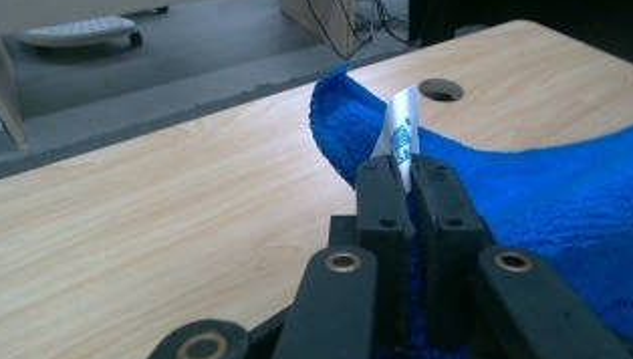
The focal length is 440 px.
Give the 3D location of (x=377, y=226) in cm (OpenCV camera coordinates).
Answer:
(1.1, 0.8, 7.8)

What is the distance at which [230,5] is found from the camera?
2.151 metres

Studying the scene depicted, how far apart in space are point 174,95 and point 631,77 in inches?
54.01

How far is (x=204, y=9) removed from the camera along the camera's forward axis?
6.890 ft

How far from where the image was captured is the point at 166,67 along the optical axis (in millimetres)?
1687

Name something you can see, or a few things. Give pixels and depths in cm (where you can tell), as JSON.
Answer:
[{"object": "small white label", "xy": [402, 128], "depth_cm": 12.3}, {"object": "blue cloth", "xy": [615, 190]}]

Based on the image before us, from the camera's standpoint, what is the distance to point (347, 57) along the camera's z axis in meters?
1.751

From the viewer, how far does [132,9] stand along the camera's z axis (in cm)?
132.9

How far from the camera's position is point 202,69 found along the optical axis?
1.679 meters

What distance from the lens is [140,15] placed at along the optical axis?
203.6 cm

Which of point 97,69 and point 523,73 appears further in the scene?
point 97,69

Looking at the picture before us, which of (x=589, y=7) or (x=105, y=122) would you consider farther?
(x=105, y=122)

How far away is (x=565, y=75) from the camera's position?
1.580 feet

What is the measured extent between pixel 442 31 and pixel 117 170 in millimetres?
1418

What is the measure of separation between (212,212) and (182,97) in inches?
50.89

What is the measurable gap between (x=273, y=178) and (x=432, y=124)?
0.164m

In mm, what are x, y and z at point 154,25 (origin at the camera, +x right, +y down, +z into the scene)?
(-706, -678, 1965)

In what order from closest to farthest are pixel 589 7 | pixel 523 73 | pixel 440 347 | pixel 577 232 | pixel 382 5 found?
pixel 440 347, pixel 577 232, pixel 523 73, pixel 589 7, pixel 382 5
